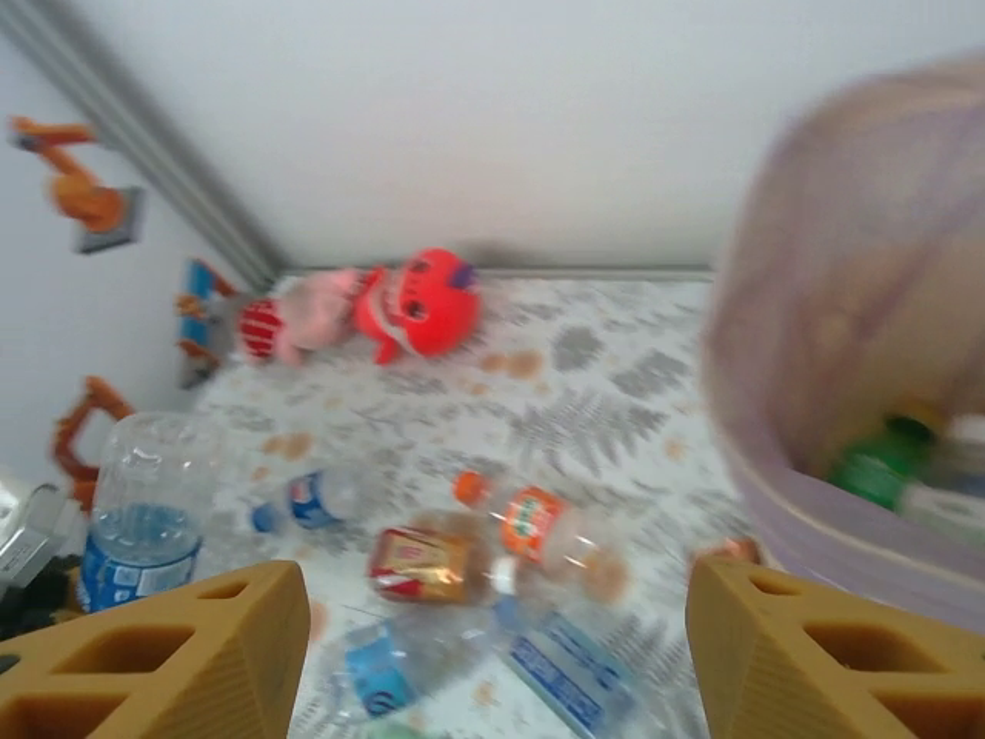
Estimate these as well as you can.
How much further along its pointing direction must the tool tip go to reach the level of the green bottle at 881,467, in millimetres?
264 mm
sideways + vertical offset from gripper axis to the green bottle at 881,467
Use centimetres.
right by 26.0 cm, down by 16.6 cm
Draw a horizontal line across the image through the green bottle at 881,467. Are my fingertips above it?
no
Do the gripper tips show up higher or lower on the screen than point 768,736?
higher
